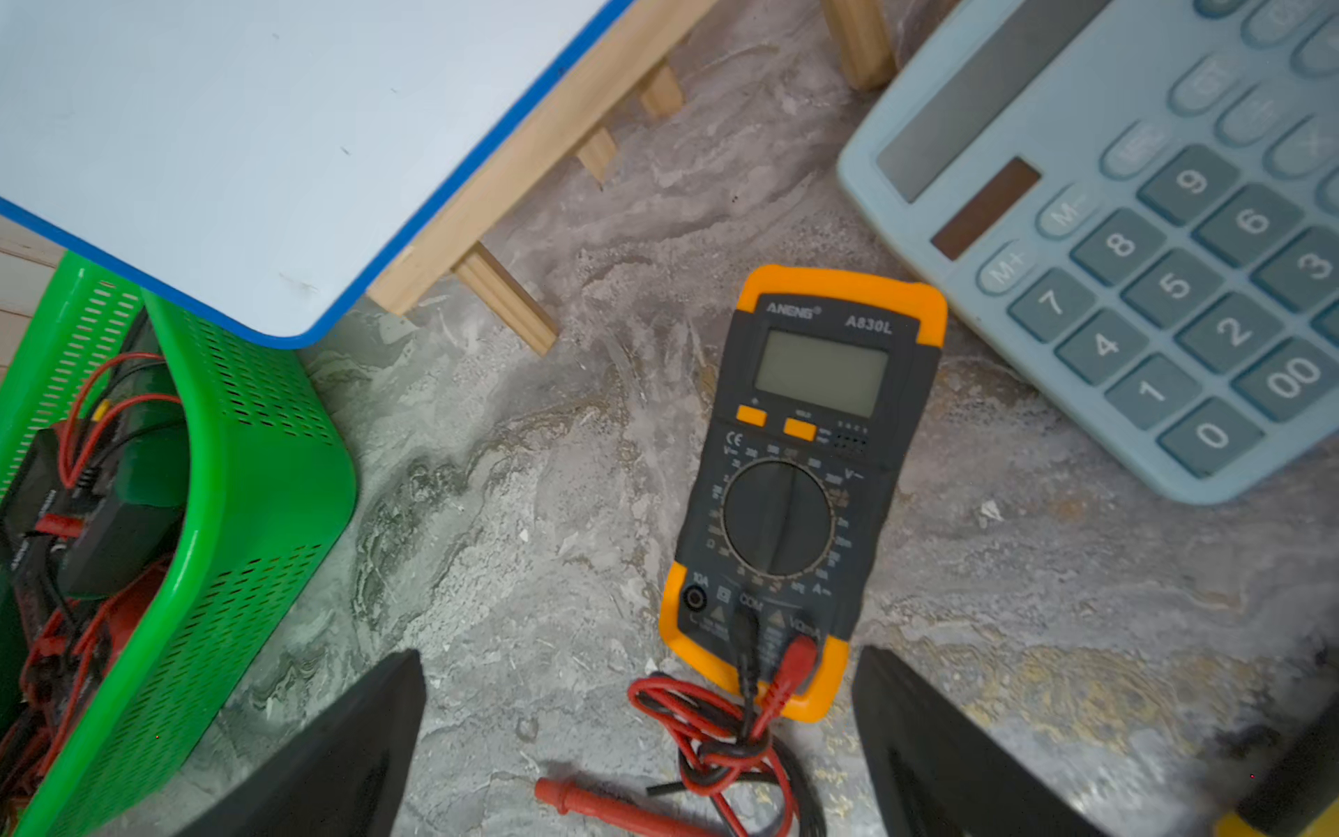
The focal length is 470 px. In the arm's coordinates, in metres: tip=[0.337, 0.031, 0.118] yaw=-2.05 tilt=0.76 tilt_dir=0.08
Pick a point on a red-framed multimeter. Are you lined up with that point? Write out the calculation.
Red-framed multimeter: pixel (834, 341)
Spot straight below the gripper: (742, 605)
Error right in the image ~ 0.034 m
Error up in the image ~ 0.085 m
Image right, in the arm's axes = (cos(yaw), sin(yaw)) = (cos(-2.05), sin(-2.05)) = (-0.461, -0.887)
Image up, in the arm's axes = (-sin(yaw), cos(yaw)) = (0.887, -0.461)
Move = error right * image right + error up * image up = 0.034 * (-0.461, -0.887) + 0.085 * (0.887, -0.461) = (0.060, -0.069) m
Goal = tip + move = (0.337, 0.031) + (0.060, -0.069) = (0.397, -0.038) m
Length of the move = sqrt(0.060**2 + (-0.069)**2) = 0.091 m
Lined up (within 0.02 m)? 0.091 >= 0.02, so no
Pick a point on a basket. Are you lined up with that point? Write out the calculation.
Basket: pixel (272, 469)
Spot straight below the gripper: (742, 605)
Error right in the image ~ -0.238 m
Error up in the image ~ 0.046 m
Image right, in the arm's axes = (cos(yaw), sin(yaw)) = (cos(-2.05), sin(-2.05)) = (-0.461, -0.887)
Image up, in the arm's axes = (-sin(yaw), cos(yaw)) = (0.887, -0.461)
Move = error right * image right + error up * image up = -0.238 * (-0.461, -0.887) + 0.046 * (0.887, -0.461) = (0.151, 0.190) m
Goal = tip + move = (0.337, 0.031) + (0.151, 0.190) = (0.488, 0.221) m
Length of the move = sqrt(0.151**2 + 0.190**2) = 0.243 m
Lined up (within 0.02 m)? 0.243 >= 0.02, so no
